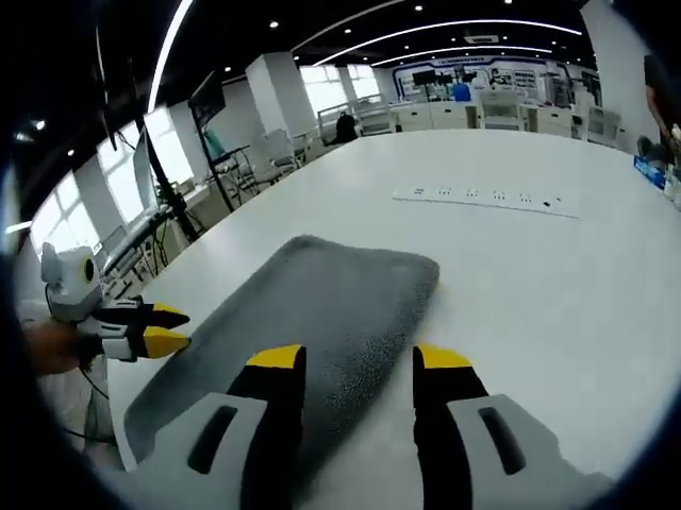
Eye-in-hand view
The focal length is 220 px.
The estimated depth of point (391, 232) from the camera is 27.0 cm.
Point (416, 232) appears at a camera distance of 25.6 cm.
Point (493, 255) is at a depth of 18.9 cm.
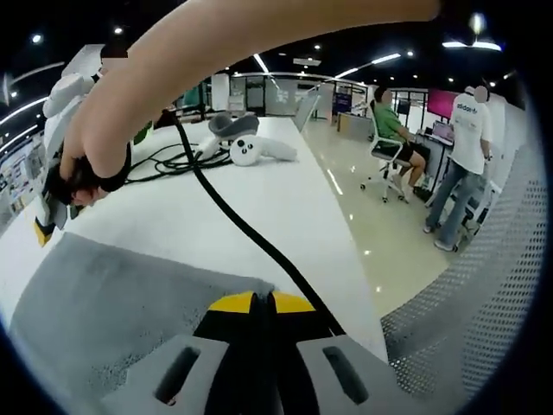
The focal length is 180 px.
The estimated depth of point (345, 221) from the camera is 20.4 cm.
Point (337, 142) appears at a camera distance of 393.4 cm.
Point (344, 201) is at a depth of 176.6 cm.
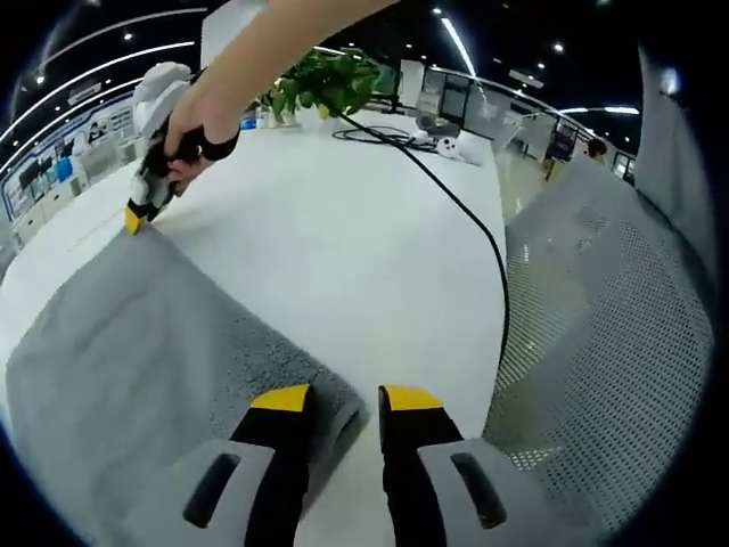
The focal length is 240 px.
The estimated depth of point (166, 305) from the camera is 14.9 cm.
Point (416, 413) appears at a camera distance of 8.4 cm.
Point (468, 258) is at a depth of 23.0 cm.
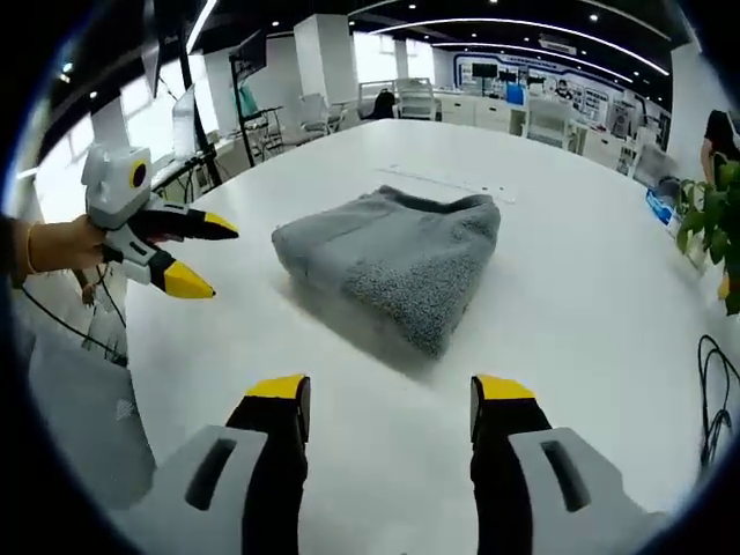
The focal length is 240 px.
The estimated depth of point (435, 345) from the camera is 15.7 cm.
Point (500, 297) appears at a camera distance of 21.8 cm.
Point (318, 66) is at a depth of 300.1 cm.
